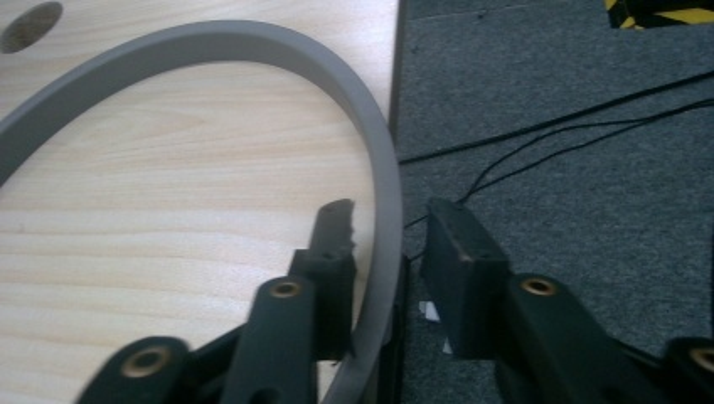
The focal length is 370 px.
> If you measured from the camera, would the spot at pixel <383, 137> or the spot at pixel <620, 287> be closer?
The spot at pixel <383, 137>
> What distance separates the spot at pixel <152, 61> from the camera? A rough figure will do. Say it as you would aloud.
Eighteen centimetres
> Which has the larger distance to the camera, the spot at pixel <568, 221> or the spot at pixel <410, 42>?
The spot at pixel <410, 42>
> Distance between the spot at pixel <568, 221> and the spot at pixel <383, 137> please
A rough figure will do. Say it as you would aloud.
Seventy-six centimetres
